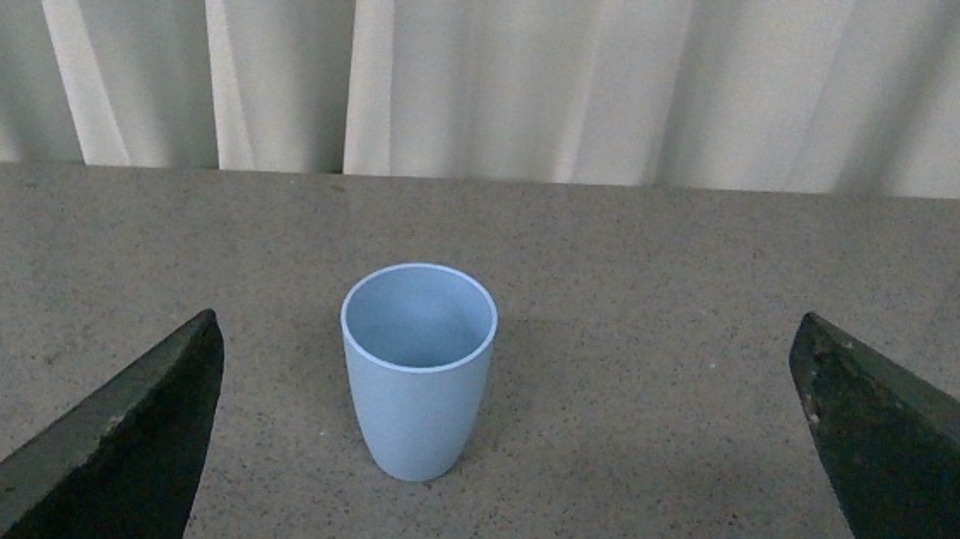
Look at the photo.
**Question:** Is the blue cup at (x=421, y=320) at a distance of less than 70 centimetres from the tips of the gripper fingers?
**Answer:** Yes.

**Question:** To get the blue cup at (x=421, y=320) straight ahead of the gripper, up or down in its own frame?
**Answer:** Down.

